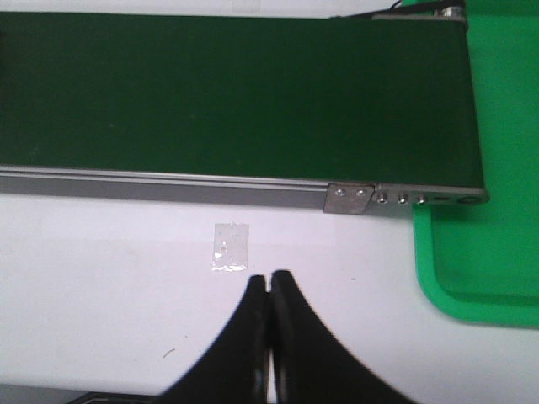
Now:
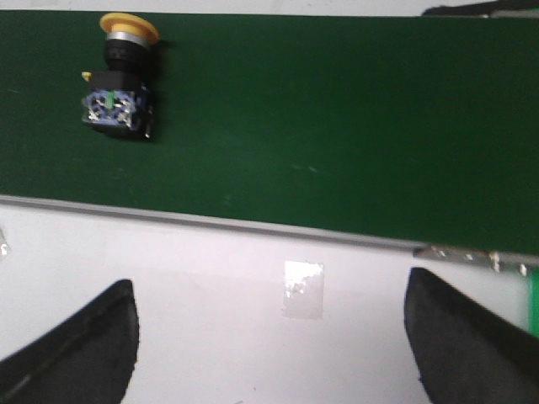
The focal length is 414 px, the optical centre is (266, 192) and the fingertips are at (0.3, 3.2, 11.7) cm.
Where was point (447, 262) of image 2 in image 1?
[352, 214]
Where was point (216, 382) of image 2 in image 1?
[150, 335]
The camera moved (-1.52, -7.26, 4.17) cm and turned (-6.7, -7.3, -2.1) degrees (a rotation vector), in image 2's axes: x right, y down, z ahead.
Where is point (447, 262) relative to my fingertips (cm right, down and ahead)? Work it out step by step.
Match in image 1: (352, 214)
Lens distortion: small
With the camera's turn undone = (352, 214) rotated by (6.7, 7.3, 2.1) degrees = (409, 170)
Disparity in y = 170 − 262 = -92 px
Pixels from centre = 170 − 192 = -22 px
Depth = (focal length × move down − pixels from centre × move ahead) / disparity = (414 × (-7.26) − (-22) × 4.17) / (-92) = (-3005.64 − (-91.74)) / (-92) = -2913.9 / (-92) = 31.7 cm
Right of the camera ≈ 13.7 cm
Down from the camera ≈ 5.3 cm
Offset = (right, down, depth) − fingertips = (13.7, 5.3, 31.7) − (0.3, 3.2, 11.7) = (13.4, 2.1, 20.0) cm
Between the fingers? no
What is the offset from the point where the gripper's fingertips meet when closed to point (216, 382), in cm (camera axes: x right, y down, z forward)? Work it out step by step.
Match in image 1: (150, 335)
Lens distortion: small
With the camera's turn undone = (150, 335) rotated by (6.7, 7.3, 2.1) degrees = (204, 276)
Disparity in y = 276 − 382 = -106 px
Pixels from centre = 276 − 192 = 84 px
Depth = (focal length × move down − pixels from centre × move ahead) / disparity = (414 × (-7.26) − 84 × 4.17) / (-106) = (-3005.64 − 350.28) / (-106) = -3355.92 / (-106) = 31.7 cm
Right of the camera = (x − centre x) × depth / focal length = (216 − 266) × 31.7 / 414 = -3.8 cm
Down from the camera = (y − centre y) × depth / focal length = (382 − 192) × 31.7 / 414 = 14.5 cm
Offset = (right, down, depth) − fingertips = (-3.8, 14.5, 31.7) − (0.3, 3.2, 11.7) = (-4.1, 11.3, 20.0) cm
Between the fingers? no
